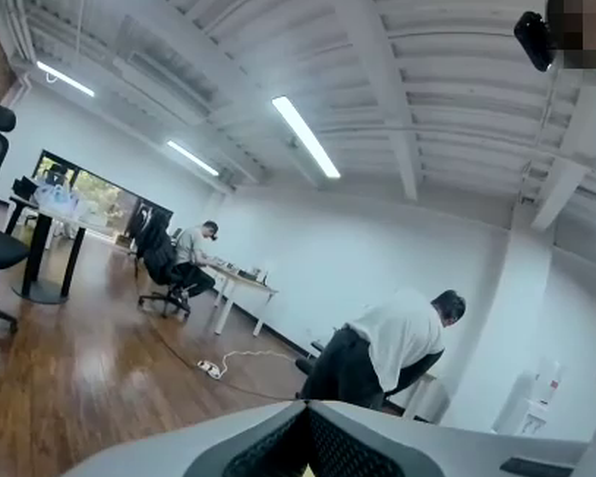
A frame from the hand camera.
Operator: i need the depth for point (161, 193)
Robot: Roughly 497.5 cm
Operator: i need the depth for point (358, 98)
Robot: Roughly 216.3 cm
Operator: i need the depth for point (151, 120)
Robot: Roughly 411.3 cm
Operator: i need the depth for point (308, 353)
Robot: Roughly 291.6 cm
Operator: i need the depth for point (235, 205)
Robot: Roughly 520.1 cm
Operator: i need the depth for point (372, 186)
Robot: Roughly 328.6 cm
